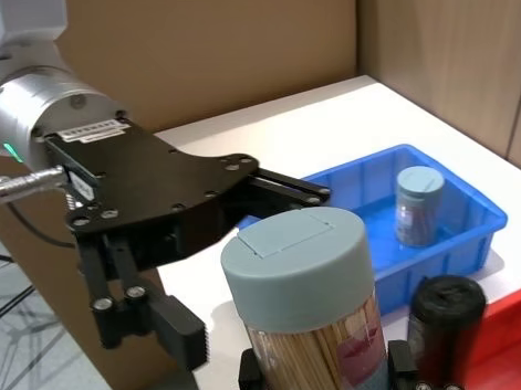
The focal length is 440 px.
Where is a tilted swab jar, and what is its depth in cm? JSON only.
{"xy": [308, 325], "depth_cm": 12.3}
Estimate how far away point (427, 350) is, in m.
0.25
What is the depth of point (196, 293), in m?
0.48
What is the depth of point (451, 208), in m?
0.50
